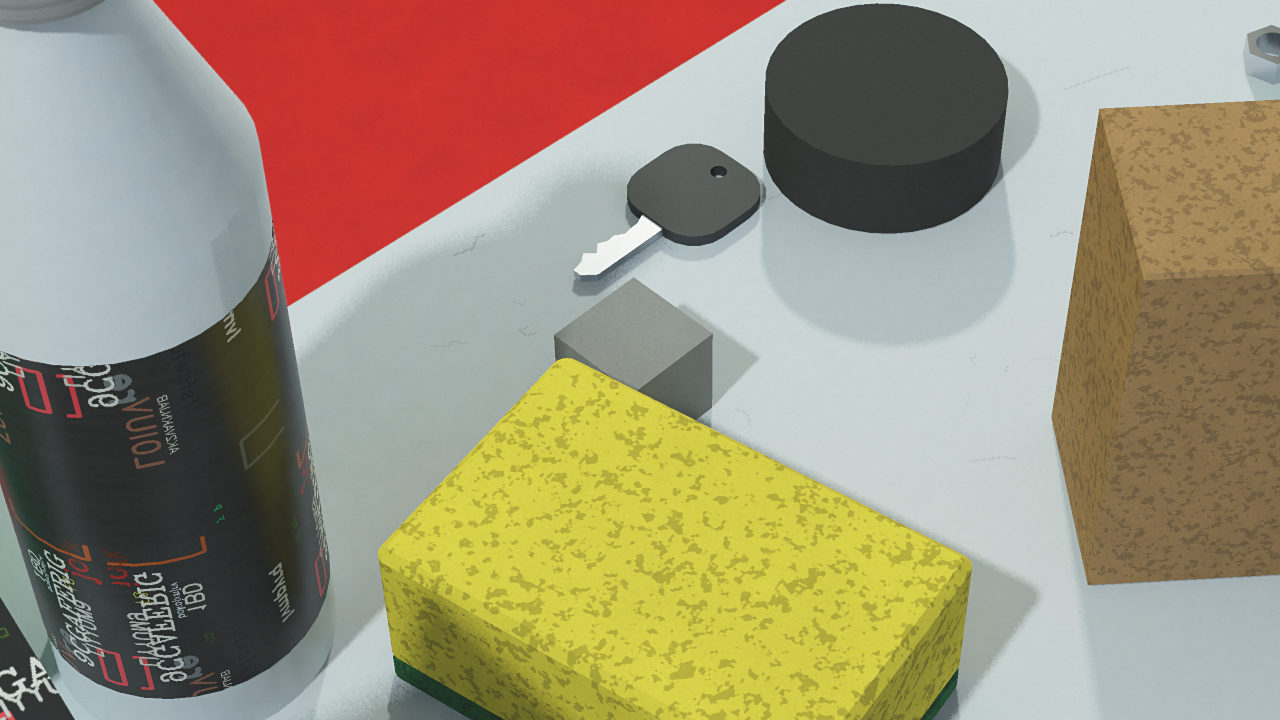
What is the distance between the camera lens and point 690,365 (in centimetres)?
55.1

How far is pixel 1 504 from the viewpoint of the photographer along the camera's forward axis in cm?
55.3

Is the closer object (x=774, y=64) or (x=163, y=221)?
(x=163, y=221)

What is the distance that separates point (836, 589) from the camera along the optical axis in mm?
484

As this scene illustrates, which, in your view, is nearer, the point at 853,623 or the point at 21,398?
the point at 21,398

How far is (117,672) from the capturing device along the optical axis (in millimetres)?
497

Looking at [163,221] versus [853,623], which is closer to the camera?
[163,221]

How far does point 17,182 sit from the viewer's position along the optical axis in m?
0.409

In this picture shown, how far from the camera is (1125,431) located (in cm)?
49.8

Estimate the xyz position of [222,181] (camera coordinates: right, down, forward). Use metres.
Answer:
(-0.068, -0.029, 0.425)

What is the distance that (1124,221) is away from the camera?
480 mm

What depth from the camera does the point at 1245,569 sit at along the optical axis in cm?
53.3

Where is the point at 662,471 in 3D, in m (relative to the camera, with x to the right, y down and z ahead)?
(0.004, 0.022, 0.504)

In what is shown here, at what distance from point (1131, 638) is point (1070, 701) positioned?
0.068 feet

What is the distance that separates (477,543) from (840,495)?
70 millimetres

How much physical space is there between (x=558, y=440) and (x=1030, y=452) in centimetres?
11.2

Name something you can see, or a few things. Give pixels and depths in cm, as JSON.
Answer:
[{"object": "sponge", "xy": [661, 577], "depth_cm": 48.7}]

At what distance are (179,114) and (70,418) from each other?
0.059 meters
